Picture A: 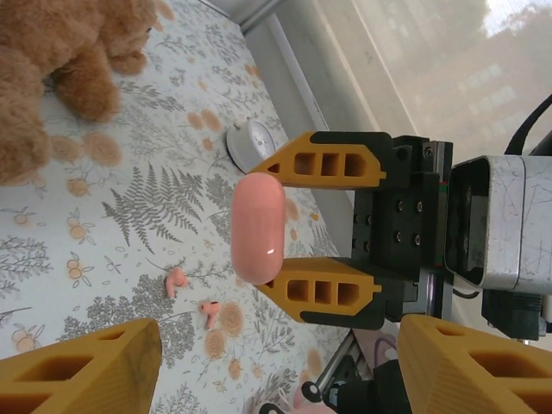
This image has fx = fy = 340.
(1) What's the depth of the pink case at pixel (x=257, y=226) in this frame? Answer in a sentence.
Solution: That's 4.8 inches.
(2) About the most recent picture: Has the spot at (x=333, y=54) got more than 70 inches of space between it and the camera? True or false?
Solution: false
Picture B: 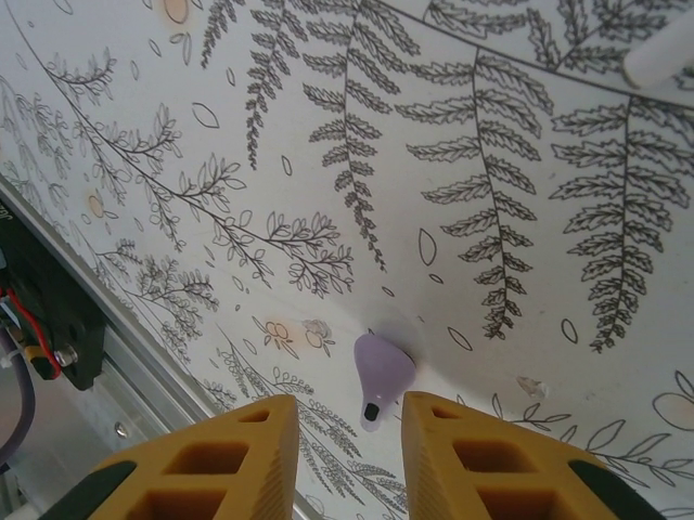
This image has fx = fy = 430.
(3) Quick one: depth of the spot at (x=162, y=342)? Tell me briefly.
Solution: 7.1 inches, roughly.
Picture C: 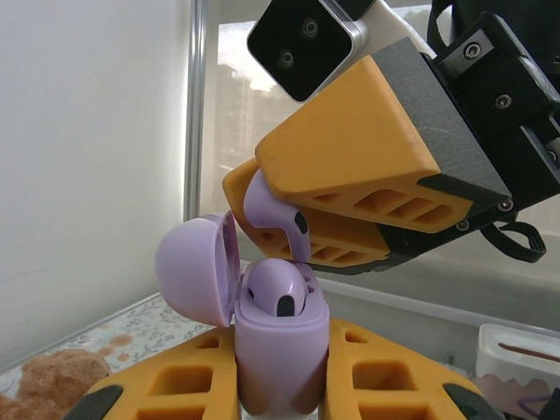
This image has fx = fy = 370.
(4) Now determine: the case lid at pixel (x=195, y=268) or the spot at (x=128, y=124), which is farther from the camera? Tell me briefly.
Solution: Looks like the spot at (x=128, y=124).
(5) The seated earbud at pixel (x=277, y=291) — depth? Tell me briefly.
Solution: Roughly 2.9 inches.
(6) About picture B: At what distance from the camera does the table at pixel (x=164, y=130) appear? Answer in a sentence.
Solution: The camera is 5.0 inches from the table at pixel (x=164, y=130).
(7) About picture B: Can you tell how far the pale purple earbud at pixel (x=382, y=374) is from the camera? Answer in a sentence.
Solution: The pale purple earbud at pixel (x=382, y=374) sits about 4.0 inches away.
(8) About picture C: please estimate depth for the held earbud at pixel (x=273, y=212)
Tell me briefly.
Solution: Looks like 3.6 inches.
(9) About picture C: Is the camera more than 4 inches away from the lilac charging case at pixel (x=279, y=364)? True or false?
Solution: false
